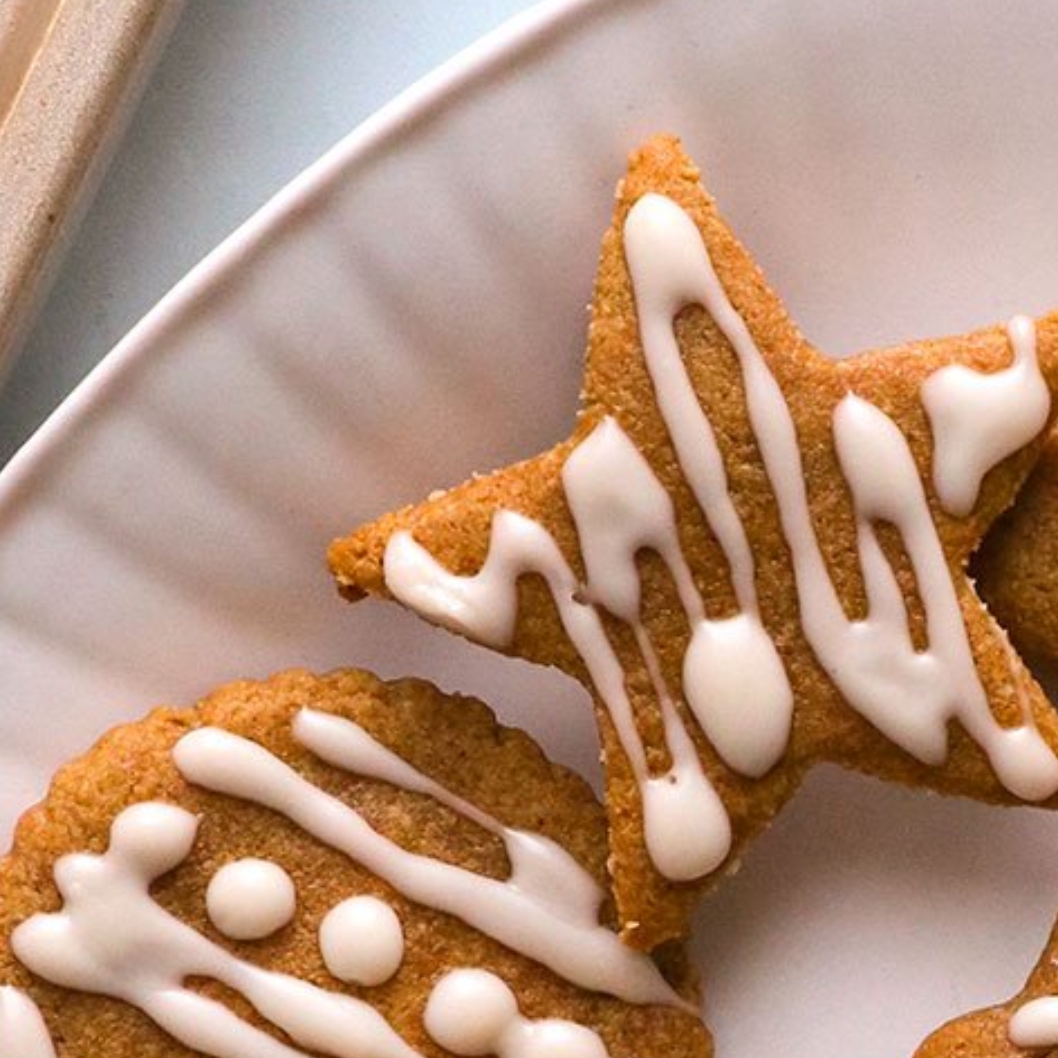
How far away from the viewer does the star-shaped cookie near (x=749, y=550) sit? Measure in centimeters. 38.9
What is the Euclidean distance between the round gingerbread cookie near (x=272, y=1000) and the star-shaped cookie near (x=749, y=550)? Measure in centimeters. 6.0
